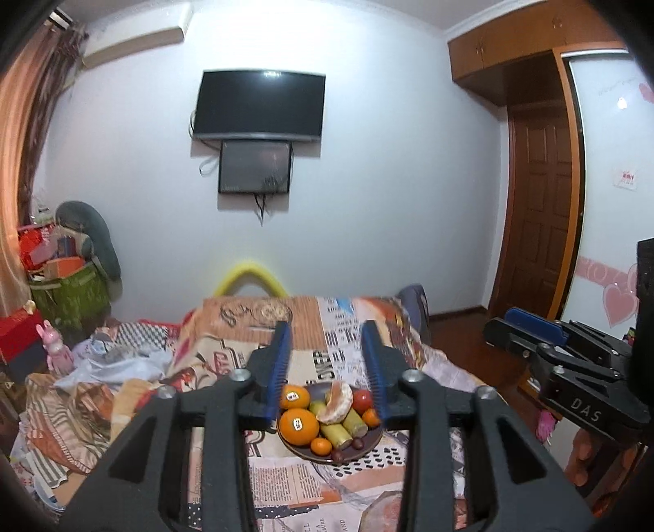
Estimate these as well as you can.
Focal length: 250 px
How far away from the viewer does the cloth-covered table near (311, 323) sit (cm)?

73.9 cm

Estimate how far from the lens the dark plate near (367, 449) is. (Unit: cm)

32.1 cm

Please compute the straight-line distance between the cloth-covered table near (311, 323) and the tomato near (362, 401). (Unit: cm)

36.1 cm

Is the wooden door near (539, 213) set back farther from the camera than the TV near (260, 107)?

yes

